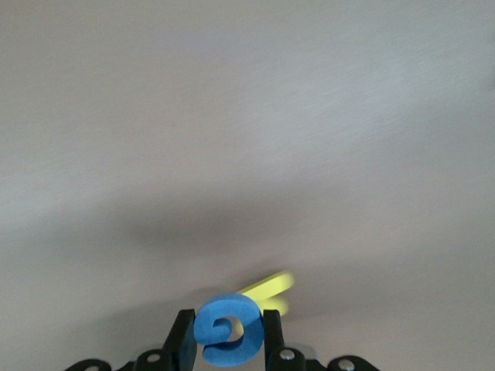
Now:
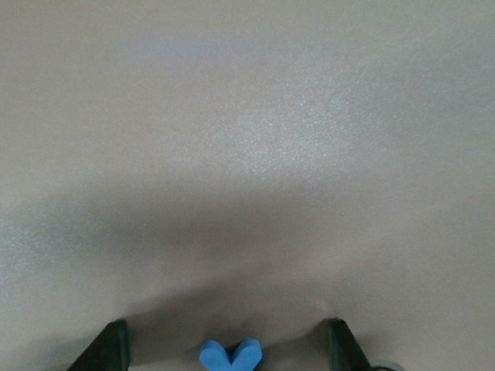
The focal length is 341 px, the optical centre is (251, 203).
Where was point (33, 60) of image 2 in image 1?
out of view
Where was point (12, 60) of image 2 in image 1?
out of view
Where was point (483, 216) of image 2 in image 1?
out of view
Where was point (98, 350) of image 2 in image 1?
on the gripper
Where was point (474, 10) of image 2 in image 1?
out of view
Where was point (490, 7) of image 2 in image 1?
out of view
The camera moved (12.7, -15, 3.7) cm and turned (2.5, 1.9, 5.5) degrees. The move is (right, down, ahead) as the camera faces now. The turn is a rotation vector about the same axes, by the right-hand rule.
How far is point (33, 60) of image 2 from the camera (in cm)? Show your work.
Same point in image 1: out of view, so can't triangulate
Depth ≈ 13.3 cm
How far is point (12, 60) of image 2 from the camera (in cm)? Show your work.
Same point in image 1: out of view, so can't triangulate
Depth ≈ 13.2 cm
